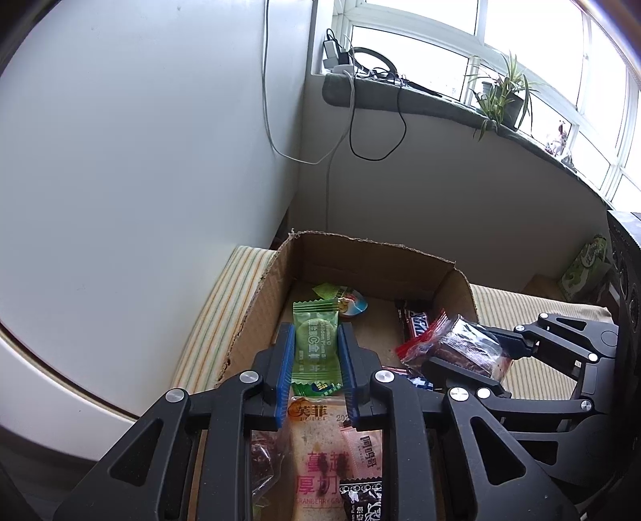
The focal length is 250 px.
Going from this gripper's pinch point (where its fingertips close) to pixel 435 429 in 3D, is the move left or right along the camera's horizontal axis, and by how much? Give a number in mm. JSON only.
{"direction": "right", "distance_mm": 39}

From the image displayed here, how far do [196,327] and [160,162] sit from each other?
0.155 meters

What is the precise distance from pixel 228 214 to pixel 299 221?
1.506 ft

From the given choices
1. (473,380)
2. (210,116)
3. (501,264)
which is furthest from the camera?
(501,264)

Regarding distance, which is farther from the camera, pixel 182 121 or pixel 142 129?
pixel 182 121

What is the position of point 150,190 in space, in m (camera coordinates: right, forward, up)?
(-0.107, 0.129, 0.050)

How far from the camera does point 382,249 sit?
8.53 inches

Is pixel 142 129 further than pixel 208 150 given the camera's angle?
No

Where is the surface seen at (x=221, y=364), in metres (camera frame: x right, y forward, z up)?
(-0.082, 0.192, -0.085)

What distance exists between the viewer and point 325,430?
12.2 cm

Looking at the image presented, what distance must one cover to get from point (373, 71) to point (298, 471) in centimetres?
118.9

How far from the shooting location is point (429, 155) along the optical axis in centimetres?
50.9

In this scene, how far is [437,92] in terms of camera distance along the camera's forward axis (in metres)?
0.890

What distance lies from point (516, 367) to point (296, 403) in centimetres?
24.8

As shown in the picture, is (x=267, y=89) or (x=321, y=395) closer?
(x=321, y=395)

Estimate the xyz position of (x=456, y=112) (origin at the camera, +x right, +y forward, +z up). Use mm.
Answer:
(329, 421, 360)

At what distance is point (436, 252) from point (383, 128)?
0.400 metres

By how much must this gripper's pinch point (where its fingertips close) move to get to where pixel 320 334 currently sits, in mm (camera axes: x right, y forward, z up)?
(3, -21, 4)

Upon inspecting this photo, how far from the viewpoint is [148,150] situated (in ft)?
0.376

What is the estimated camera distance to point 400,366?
0.193 m

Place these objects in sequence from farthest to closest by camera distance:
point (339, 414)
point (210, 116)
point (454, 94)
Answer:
point (454, 94) → point (210, 116) → point (339, 414)

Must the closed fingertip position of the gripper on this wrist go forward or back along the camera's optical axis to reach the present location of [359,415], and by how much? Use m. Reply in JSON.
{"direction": "back", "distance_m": 0.068}

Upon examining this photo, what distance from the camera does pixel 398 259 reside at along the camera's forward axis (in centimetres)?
21.9

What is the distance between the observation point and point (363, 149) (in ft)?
1.751

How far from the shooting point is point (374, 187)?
0.593 meters

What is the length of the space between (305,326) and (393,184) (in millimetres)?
558

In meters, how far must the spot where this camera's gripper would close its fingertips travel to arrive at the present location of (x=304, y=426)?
0.062
